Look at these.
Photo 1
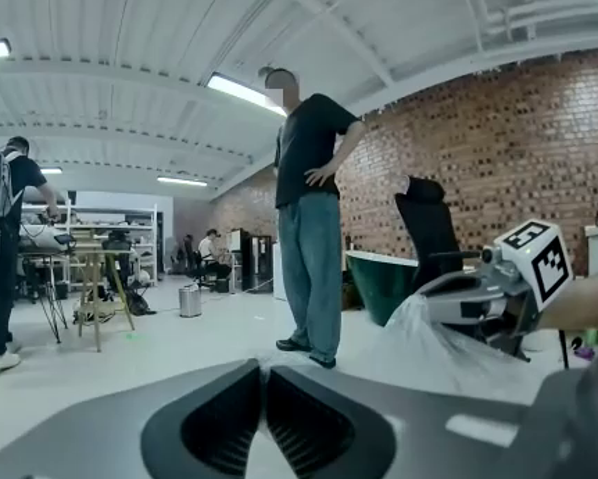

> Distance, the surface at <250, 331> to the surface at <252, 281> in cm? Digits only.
199
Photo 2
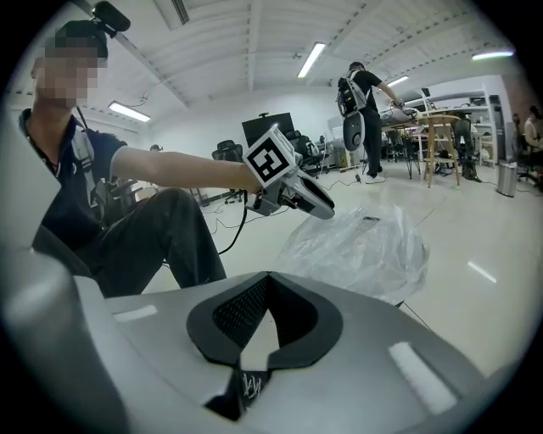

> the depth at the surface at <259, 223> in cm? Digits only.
113
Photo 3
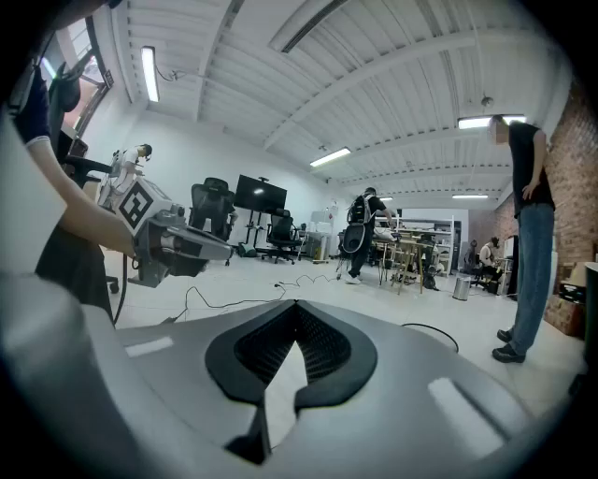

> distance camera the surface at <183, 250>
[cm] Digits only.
18
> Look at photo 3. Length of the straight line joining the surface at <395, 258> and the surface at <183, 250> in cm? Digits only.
587
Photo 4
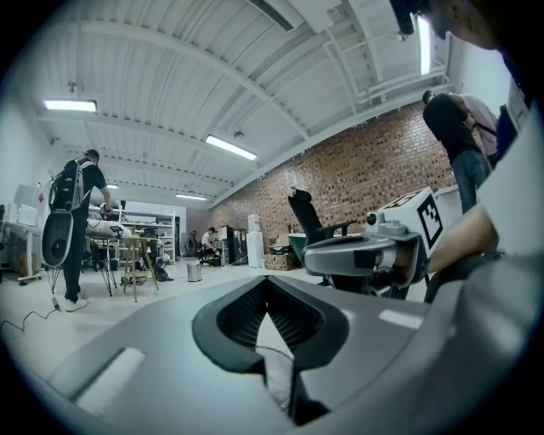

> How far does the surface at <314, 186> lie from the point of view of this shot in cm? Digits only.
247
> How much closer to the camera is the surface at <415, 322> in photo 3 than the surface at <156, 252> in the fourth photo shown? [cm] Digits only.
200
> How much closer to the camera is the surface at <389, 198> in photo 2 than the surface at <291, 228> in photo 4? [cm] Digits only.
183
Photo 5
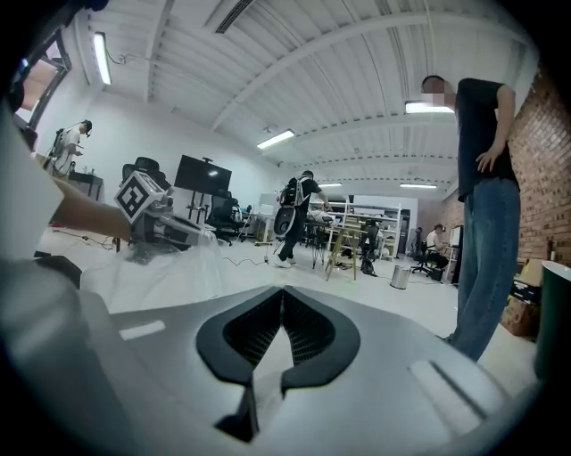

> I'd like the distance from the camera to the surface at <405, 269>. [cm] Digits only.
144
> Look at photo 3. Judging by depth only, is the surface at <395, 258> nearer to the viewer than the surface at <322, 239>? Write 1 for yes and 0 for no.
0
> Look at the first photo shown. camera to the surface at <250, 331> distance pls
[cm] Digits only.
163
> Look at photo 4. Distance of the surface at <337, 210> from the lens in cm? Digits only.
213
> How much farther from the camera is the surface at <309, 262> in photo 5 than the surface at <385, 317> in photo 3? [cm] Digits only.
148
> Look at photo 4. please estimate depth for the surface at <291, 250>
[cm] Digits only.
238
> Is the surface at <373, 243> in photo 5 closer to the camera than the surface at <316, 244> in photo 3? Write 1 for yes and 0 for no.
1
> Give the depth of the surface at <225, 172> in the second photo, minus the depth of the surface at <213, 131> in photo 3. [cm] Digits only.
-236
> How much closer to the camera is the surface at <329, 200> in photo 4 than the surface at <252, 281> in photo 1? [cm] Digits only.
132
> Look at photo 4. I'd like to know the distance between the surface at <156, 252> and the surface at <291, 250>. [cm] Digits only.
361
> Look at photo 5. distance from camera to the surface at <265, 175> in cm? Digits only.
449
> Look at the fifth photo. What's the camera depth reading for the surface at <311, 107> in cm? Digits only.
212
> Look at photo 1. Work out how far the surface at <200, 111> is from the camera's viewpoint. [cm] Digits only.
280
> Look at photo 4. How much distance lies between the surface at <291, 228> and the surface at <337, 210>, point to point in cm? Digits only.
100
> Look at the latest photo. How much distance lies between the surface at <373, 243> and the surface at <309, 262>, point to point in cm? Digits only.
219
